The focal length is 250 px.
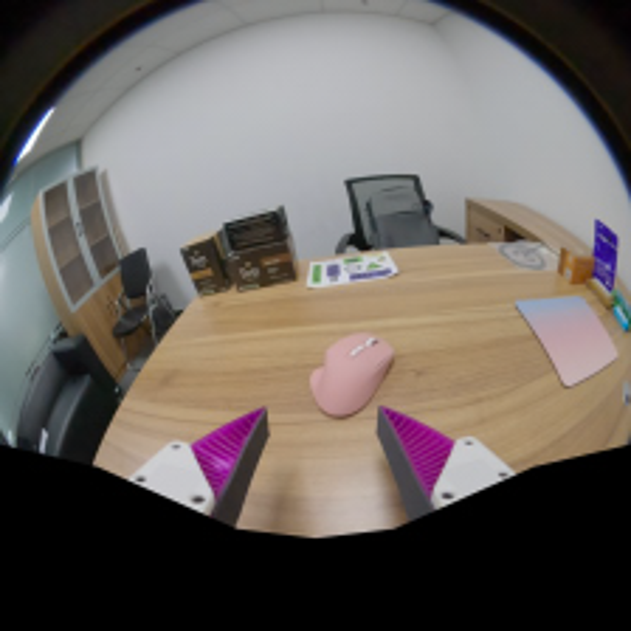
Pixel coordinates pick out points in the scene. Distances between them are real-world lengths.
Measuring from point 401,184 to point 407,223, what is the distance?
11.43 inches

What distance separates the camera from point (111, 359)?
1.491 meters

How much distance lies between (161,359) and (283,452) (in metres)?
0.330

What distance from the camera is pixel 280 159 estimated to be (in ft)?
4.703

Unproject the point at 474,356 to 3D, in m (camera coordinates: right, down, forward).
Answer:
(0.213, 0.056, 0.277)

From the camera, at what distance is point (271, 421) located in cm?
26.8

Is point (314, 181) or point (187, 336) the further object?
point (314, 181)

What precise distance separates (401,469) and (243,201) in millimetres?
1857

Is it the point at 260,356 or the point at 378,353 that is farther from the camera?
the point at 260,356

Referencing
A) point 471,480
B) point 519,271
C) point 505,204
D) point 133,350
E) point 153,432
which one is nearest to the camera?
point 471,480

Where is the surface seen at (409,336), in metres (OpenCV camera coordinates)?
(0.136, 0.032, 0.340)

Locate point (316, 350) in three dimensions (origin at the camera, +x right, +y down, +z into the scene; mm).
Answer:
(1, 52, 356)

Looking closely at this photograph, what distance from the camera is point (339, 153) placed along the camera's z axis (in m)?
1.389

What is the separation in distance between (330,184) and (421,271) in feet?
4.291

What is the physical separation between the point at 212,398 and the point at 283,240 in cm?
34.9

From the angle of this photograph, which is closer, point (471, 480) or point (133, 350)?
point (471, 480)

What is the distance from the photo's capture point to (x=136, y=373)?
1.579 meters

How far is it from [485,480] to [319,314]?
38.5 centimetres

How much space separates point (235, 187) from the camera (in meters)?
1.552

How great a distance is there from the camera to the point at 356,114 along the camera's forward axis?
3.963 feet

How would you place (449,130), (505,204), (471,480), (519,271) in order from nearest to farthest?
(471,480) < (519,271) < (505,204) < (449,130)

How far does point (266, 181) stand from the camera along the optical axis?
152.9 cm

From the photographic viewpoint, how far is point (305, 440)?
0.240 m
